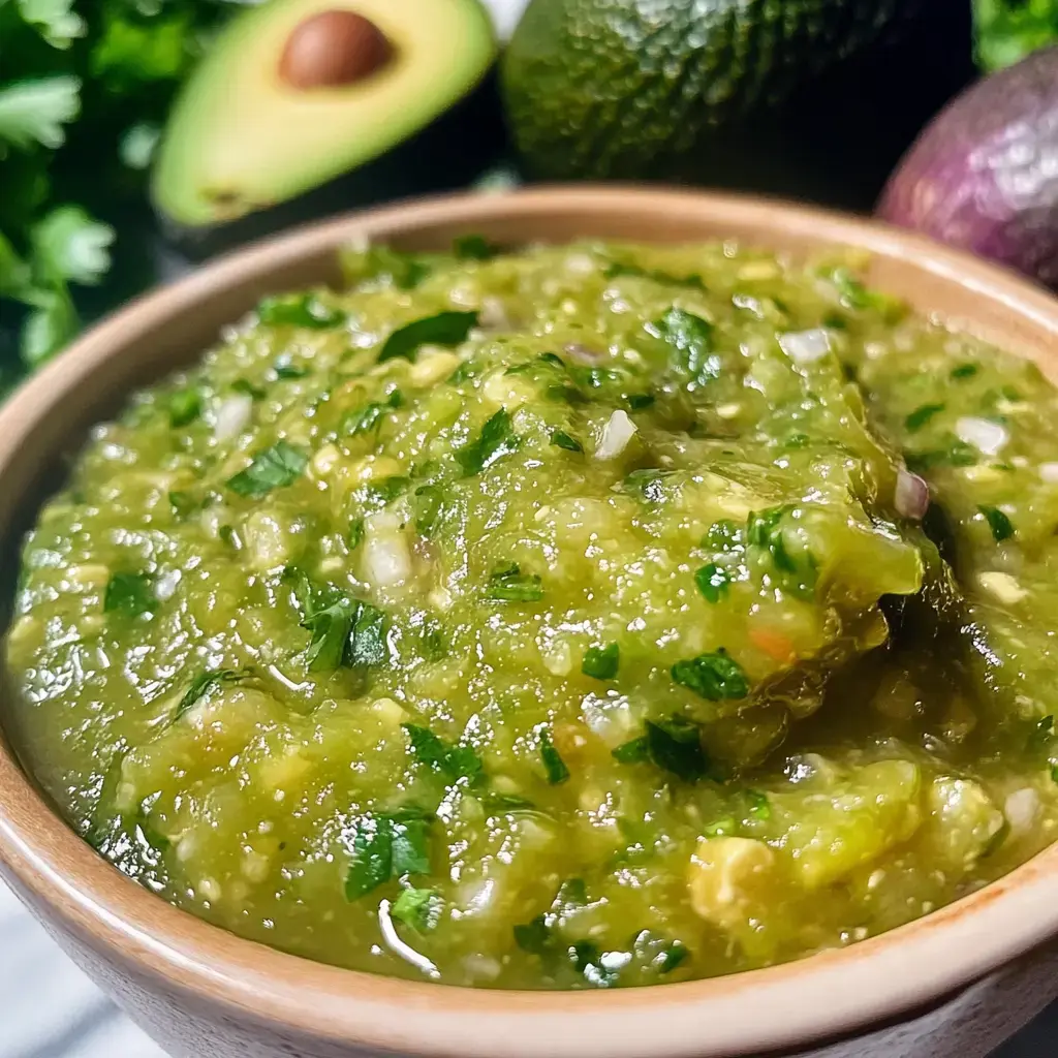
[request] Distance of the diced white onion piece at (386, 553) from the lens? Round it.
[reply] about 26 centimeters
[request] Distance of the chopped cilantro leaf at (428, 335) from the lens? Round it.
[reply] about 29 centimeters
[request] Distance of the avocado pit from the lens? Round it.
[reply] about 38 centimeters
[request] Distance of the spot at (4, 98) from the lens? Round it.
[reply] about 39 centimeters
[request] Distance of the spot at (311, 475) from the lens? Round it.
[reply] about 27 centimeters
